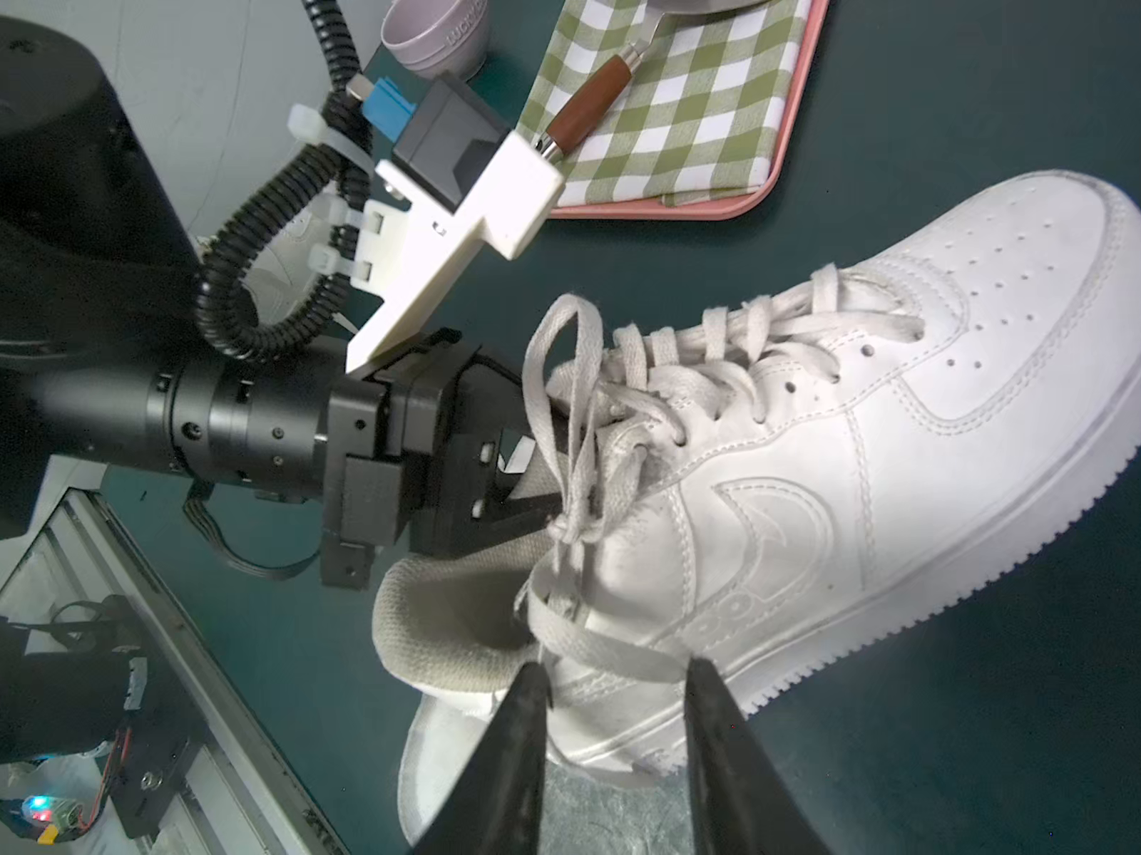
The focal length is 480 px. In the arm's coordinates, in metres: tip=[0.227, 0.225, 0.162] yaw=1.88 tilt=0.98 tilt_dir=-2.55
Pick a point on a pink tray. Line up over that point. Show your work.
Pink tray: at (645, 209)
Where the gripper would land: (667, 689)
Offset right in the picture: about -0.020 m
Offset up in the picture: about 0.266 m
Picture right, in the arm's axes = (cos(yaw), sin(yaw)) = (cos(1.88), sin(1.88)) = (-0.304, 0.953)
Picture up, in the arm's axes = (-sin(yaw), cos(yaw)) = (-0.953, -0.304)
Move = offset right * picture right + offset up * picture up = -0.020 * (-0.304, 0.953) + 0.266 * (-0.953, -0.304) = (-0.247, -0.100) m
New position = tip + move = (0.227, 0.225) + (-0.247, -0.100) = (-0.020, 0.125) m
Distance to move = sqrt((-0.247)^2 + (-0.100)^2) = 0.266 m
Lined up before the move (within 0.02 m)? 0.266 >= 0.02, so no
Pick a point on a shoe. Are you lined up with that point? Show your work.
Shoe: at (826, 455)
Where the gripper would land: (667, 689)
Offset right in the picture: about 0.052 m
Offset up in the picture: about 0.059 m
Picture right, in the arm's axes = (cos(yaw), sin(yaw)) = (cos(1.88), sin(1.88)) = (-0.304, 0.953)
Picture up, in the arm's axes = (-sin(yaw), cos(yaw)) = (-0.953, -0.304)
Move = offset right * picture right + offset up * picture up = 0.052 * (-0.304, 0.953) + 0.059 * (-0.953, -0.304) = (-0.072, 0.032) m
New position = tip + move = (0.227, 0.225) + (-0.072, 0.032) = (0.155, 0.257) m
Distance to move = sqrt((-0.072)^2 + 0.032^2) = 0.079 m
Lined up (within 0.02 m)? 0.079 >= 0.02, so no
